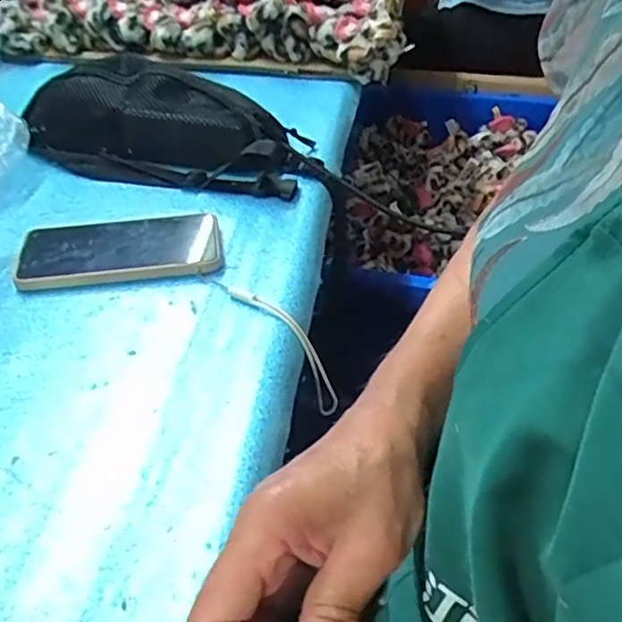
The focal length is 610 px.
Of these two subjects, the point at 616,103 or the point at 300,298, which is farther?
the point at 300,298

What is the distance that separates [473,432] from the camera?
0.716 ft

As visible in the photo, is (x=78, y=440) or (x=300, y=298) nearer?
(x=78, y=440)

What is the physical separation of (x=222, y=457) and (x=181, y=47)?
638 millimetres

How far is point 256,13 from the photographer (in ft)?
2.716

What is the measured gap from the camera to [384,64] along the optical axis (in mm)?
812

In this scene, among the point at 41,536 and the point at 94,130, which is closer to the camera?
the point at 41,536

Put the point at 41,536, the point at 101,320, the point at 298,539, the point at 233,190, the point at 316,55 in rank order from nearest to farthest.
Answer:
1. the point at 298,539
2. the point at 41,536
3. the point at 101,320
4. the point at 233,190
5. the point at 316,55

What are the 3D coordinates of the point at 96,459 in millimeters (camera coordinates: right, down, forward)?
(-130, 90, 371)

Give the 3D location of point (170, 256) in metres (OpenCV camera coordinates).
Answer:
(-0.115, -0.045, 0.503)

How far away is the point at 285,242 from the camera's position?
544 mm

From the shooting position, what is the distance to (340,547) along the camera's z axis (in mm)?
239

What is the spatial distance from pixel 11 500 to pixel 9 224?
0.282 meters

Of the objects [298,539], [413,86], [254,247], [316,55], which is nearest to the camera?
[298,539]

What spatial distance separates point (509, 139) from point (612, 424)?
1.108m

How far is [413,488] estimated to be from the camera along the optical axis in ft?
0.840

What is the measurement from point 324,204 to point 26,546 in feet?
1.272

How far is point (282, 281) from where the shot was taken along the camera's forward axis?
50.0 cm

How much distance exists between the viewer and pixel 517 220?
0.230 meters

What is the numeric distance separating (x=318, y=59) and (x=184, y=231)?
16.46 inches

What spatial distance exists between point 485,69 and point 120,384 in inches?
43.80

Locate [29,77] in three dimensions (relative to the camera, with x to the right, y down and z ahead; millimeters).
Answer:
(-347, -289, 758)

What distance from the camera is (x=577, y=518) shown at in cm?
16.6
